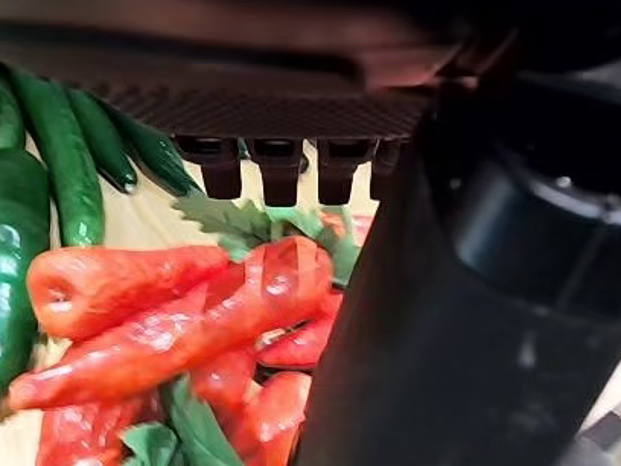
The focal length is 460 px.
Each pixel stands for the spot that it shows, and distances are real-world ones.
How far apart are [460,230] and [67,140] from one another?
325mm

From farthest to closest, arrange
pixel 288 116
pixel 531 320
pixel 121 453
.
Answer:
1. pixel 121 453
2. pixel 288 116
3. pixel 531 320

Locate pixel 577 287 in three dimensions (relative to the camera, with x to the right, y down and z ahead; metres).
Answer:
(0.030, 0.006, 0.052)

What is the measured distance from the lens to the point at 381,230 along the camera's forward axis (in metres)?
0.066

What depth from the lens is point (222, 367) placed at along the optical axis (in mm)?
203

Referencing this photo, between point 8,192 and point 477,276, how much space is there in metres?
0.288

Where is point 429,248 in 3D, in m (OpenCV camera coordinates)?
(0.015, 0.002, 0.057)

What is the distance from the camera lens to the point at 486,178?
0.052 m

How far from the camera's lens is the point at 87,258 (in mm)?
221

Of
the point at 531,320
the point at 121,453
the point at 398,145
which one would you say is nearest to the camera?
the point at 531,320

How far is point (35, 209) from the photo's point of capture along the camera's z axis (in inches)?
10.53

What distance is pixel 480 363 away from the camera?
0.058 m

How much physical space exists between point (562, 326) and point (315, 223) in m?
0.243

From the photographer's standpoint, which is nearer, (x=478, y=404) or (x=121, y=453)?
(x=478, y=404)

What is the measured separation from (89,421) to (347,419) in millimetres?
148

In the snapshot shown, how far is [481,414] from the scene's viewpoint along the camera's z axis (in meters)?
0.062

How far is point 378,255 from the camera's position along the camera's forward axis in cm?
6.6

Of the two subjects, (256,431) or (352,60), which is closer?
(352,60)

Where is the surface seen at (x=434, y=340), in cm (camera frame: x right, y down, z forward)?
(1.6, 1.4, 5.9)

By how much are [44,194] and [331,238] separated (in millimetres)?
177

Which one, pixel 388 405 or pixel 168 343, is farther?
pixel 168 343

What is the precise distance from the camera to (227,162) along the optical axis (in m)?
0.137
